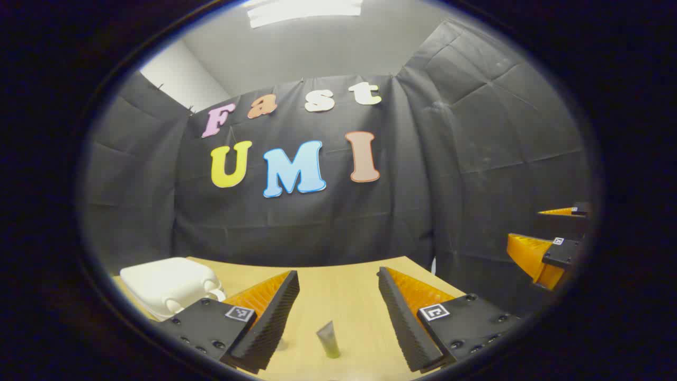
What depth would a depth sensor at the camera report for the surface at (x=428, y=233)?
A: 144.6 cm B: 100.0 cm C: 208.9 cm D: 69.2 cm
D
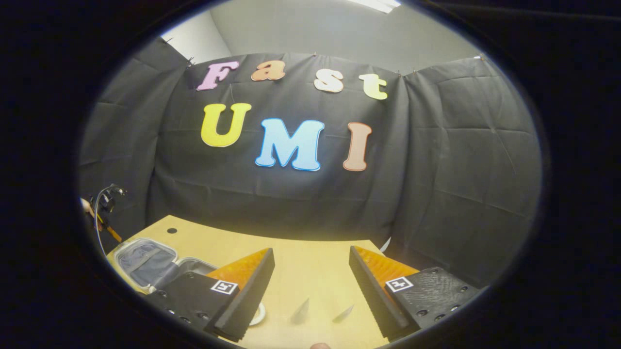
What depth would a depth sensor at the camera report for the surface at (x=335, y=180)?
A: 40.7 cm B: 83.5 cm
B
